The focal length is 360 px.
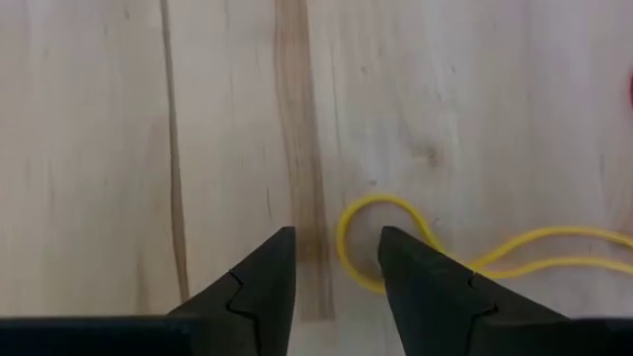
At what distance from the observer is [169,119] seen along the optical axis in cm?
9.9

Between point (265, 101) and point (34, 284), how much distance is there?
8.2cm

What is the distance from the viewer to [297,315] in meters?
0.100

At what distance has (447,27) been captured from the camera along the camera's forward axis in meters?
0.105

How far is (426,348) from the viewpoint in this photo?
76 mm

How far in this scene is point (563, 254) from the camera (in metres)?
0.101

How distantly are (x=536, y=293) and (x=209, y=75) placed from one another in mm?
111

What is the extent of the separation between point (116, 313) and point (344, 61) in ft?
0.313

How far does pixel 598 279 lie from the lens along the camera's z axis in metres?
0.101

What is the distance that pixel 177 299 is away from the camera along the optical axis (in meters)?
0.097

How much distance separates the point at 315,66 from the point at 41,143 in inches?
3.15

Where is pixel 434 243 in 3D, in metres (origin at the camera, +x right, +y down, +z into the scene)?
(0.033, 0.018, 0.100)

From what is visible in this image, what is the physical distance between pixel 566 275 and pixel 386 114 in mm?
68

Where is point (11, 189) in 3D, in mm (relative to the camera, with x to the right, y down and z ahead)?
(-84, 3, 96)

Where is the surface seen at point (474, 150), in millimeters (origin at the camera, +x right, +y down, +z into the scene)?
(44, -8, 101)

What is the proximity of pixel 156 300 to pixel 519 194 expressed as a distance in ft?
0.345

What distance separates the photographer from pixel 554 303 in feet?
0.329

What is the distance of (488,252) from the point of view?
0.100 meters
